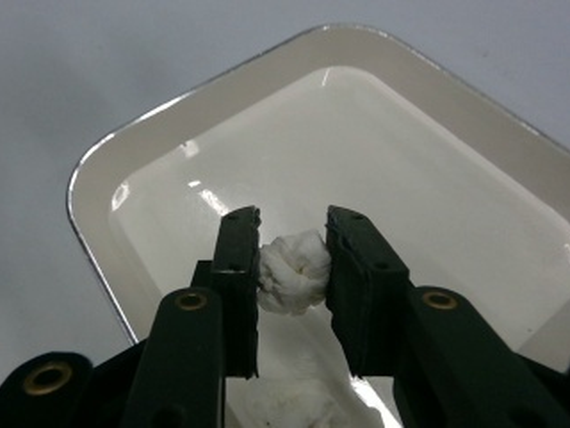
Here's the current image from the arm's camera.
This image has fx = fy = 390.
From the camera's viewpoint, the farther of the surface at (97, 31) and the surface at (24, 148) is the surface at (97, 31).
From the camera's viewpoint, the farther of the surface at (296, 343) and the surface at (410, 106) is the surface at (410, 106).
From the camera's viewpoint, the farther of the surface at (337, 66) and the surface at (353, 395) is the surface at (337, 66).
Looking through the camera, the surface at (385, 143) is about 162 mm away.
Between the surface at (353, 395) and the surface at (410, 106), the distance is 121 mm.
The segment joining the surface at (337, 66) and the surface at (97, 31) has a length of 136 mm.
